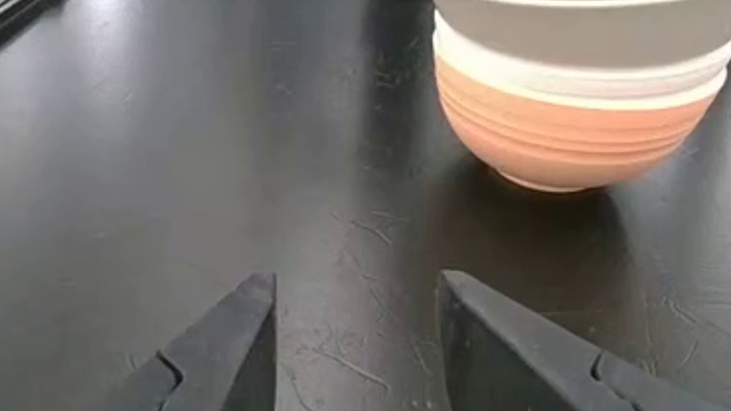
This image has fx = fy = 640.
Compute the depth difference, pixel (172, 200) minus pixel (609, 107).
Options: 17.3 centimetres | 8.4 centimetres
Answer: 8.4 centimetres
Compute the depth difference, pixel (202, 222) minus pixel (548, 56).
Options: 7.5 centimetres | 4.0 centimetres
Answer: 7.5 centimetres
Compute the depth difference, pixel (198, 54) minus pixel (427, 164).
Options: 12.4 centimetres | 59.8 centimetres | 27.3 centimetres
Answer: 12.4 centimetres
